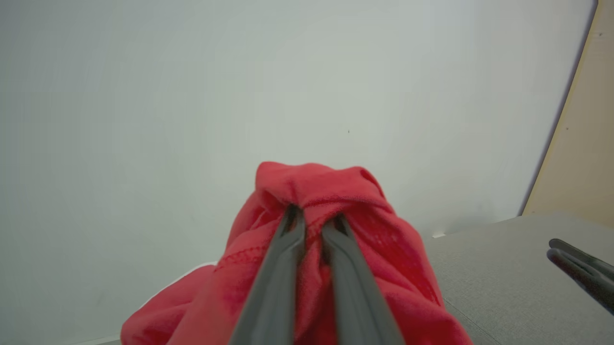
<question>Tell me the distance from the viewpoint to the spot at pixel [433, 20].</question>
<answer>0.672 metres or so.</answer>
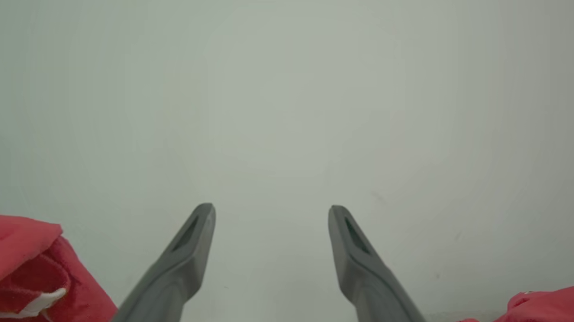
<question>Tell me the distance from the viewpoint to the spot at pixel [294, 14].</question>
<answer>0.560 metres or so.</answer>
